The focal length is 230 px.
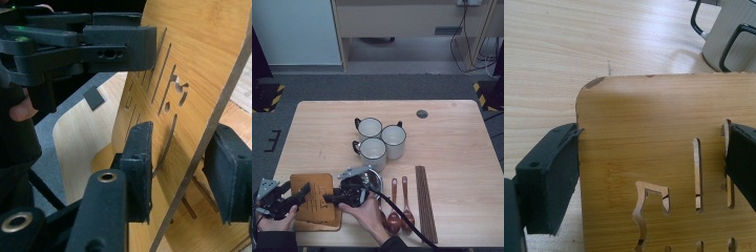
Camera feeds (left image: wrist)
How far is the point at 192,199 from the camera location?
15.7 centimetres

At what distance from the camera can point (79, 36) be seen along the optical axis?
0.402ft

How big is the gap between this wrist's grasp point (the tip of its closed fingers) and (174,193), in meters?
0.03

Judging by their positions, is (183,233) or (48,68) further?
(183,233)

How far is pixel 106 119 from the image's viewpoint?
0.903ft

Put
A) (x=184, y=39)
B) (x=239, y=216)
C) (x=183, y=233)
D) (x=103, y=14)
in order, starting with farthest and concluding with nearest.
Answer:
(x=103, y=14)
(x=183, y=233)
(x=184, y=39)
(x=239, y=216)

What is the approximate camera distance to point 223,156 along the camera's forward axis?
2.91 inches

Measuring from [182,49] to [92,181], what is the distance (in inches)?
2.99

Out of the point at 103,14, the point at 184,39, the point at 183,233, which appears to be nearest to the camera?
the point at 184,39

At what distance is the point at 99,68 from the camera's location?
12.9 cm

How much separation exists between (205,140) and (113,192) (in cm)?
3.4

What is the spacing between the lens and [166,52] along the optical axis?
0.409ft

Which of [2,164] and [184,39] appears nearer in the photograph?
[184,39]

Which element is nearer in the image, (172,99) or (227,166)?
(227,166)

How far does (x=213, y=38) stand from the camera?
0.08m

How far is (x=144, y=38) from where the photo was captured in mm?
121

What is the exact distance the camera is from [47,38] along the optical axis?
12.1 cm

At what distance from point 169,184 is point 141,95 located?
7.2cm

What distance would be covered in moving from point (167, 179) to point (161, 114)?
0.04m

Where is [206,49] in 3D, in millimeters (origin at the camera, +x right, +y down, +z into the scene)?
(32, -31, 88)

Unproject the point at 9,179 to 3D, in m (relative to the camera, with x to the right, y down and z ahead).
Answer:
(-0.084, 0.039, 0.181)

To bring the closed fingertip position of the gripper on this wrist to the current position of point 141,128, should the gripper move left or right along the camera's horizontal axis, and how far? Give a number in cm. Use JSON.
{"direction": "left", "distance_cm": 1.9}

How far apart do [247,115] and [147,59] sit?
97 mm

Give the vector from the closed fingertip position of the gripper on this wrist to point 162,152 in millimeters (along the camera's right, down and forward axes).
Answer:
(-7, 7, 7)

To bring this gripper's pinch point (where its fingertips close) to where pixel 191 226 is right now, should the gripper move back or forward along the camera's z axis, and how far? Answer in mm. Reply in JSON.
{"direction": "forward", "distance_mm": 38}

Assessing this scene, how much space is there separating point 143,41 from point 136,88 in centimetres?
5.1

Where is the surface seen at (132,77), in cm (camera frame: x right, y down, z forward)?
(0.6, -3.8, 18.0)
